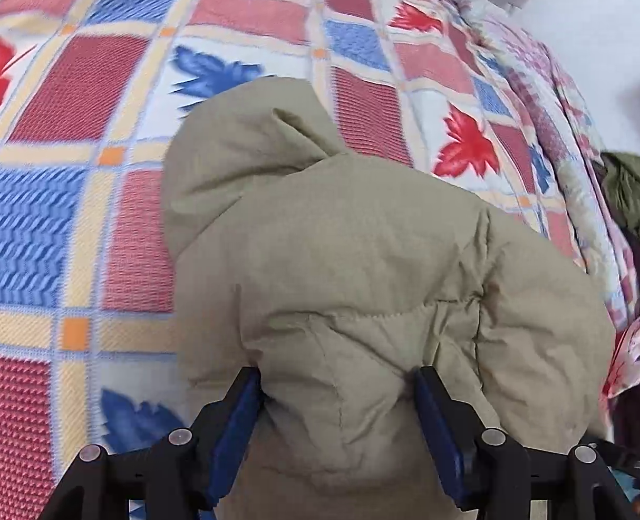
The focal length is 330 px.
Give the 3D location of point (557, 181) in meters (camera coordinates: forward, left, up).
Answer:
(0.534, -0.487, 0.178)

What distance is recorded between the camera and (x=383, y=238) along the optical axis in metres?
0.114

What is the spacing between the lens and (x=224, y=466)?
0.070 meters

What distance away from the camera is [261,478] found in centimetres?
10.1

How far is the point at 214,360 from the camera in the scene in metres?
0.124

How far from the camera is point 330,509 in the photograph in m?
0.092

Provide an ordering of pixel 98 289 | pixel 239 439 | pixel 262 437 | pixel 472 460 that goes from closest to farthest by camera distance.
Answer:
pixel 472 460 < pixel 239 439 < pixel 262 437 < pixel 98 289

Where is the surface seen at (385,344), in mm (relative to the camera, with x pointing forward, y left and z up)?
(108, -23, -29)

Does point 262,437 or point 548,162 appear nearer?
point 262,437

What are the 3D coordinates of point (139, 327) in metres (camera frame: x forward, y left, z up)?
(0.166, 0.106, -0.036)

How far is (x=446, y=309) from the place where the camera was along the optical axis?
122 millimetres

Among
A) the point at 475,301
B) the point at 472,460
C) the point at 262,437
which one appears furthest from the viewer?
the point at 475,301

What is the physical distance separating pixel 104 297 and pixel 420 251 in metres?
0.172

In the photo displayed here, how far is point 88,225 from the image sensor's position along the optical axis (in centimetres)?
16.9

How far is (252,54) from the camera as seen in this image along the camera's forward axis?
0.920 ft

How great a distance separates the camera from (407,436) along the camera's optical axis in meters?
0.101

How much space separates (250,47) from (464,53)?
0.470 meters

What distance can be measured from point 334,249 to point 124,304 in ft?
0.444

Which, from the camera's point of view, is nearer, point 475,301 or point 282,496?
point 282,496

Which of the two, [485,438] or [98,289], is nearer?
[485,438]

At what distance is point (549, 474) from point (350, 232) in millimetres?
98

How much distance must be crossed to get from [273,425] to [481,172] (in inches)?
14.55

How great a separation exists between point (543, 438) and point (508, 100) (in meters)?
0.633
